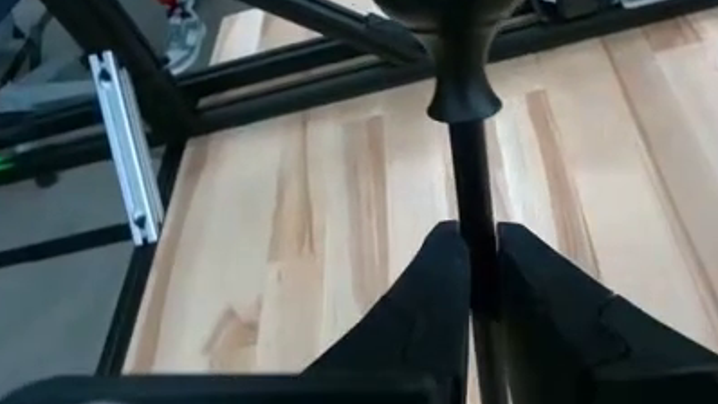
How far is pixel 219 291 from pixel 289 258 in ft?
0.179

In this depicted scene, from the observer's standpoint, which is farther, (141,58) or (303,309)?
(141,58)

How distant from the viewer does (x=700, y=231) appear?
33.4 centimetres

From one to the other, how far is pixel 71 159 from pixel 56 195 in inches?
65.25

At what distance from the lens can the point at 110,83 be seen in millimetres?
493

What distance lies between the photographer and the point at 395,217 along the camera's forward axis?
1.390 ft

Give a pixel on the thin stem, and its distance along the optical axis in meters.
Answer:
(475,237), 0.097 meters

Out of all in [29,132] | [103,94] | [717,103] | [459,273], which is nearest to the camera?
[459,273]

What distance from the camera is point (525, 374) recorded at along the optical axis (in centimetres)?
8.3

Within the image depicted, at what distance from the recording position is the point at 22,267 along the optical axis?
1.919 m

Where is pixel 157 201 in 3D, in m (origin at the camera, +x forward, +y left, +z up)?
(0.508, 0.162, 0.002)

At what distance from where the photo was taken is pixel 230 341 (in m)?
0.411

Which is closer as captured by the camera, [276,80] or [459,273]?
[459,273]

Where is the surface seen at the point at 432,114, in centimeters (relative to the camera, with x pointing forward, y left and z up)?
(9.1, -1.2, 1.4)

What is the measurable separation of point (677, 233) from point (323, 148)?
0.910 feet

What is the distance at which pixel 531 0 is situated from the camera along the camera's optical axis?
1.567 ft

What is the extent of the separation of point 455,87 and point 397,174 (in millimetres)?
361

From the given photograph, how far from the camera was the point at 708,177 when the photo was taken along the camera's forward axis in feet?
1.153
